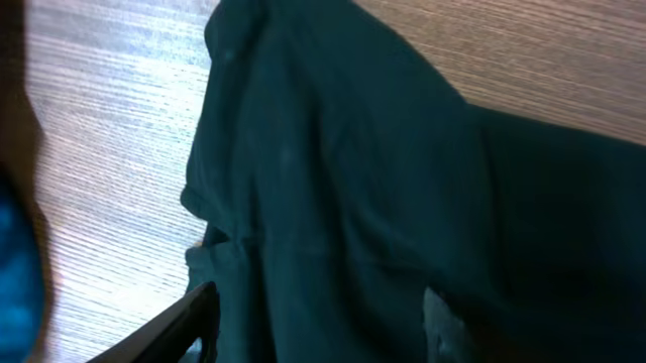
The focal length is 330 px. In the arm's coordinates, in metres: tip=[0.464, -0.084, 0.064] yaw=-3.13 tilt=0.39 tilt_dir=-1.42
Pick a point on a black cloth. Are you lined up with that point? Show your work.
Black cloth: pixel (378, 191)
Spot straight below the gripper: (329, 241)
Gap right in the picture ≈ 0.023 m
Gap up in the picture ≈ 0.025 m
Picture right, in the arm's axes = (cos(yaw), sin(yaw)) = (cos(-3.13), sin(-3.13)) = (-1.000, -0.012)
Picture up, in the arm's axes = (-sin(yaw), cos(yaw)) = (0.012, -1.000)
Move = gap right · picture right + gap up · picture up = 0.023 · (-1.000, -0.012) + 0.025 · (0.012, -1.000) = (-0.023, -0.025) m
New position = tip + move = (0.464, -0.084) + (-0.023, -0.025) = (0.441, -0.109) m
Length of the move = √((-0.023)² + (-0.025)²) = 0.034 m
Lined up (within 0.02 m)? 0.034 ≥ 0.02, so no
